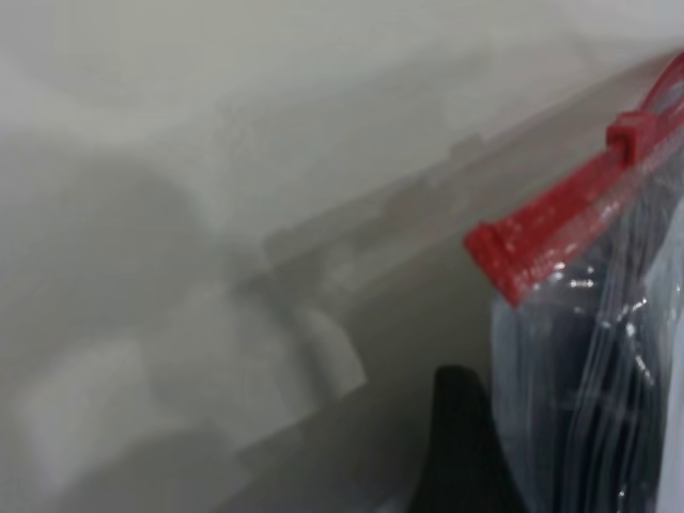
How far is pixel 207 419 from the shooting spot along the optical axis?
91 mm

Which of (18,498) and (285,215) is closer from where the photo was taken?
(18,498)

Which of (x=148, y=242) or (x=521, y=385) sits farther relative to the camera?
(x=521, y=385)

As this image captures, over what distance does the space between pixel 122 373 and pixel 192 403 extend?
1.1cm

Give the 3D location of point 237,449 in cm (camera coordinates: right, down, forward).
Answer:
(-1.6, 2.7, 9.4)

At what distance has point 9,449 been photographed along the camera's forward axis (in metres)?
0.076

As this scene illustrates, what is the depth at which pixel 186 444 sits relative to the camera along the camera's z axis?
0.290ft

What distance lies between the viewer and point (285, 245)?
10.3cm

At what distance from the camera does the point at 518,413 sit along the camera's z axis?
0.352 feet

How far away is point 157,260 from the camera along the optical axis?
8.7 cm

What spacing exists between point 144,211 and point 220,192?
0.038 ft

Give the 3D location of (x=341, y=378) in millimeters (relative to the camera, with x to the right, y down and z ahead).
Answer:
(-1, 19, 108)

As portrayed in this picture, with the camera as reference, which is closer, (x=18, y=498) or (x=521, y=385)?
(x=18, y=498)

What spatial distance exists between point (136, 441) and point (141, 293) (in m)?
0.019

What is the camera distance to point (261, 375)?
9.8 centimetres

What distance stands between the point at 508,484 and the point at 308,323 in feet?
0.125

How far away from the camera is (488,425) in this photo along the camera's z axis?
98 mm

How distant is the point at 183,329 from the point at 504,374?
60mm

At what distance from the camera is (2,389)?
76 mm

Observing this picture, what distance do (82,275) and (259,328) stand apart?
0.026m

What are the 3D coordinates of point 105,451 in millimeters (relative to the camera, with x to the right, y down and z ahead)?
(-30, 23, 82)
